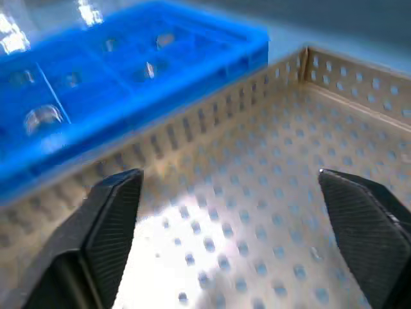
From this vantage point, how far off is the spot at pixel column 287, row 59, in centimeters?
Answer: 22.6 cm.
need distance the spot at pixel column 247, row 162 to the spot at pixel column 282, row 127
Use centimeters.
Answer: 5.0 cm.
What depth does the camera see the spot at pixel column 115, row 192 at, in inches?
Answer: 2.9 in.
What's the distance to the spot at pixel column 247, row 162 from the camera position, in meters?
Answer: 0.201 m.
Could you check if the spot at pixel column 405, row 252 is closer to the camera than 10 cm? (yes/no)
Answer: Yes.
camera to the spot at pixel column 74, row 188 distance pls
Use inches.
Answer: 6.7 in.
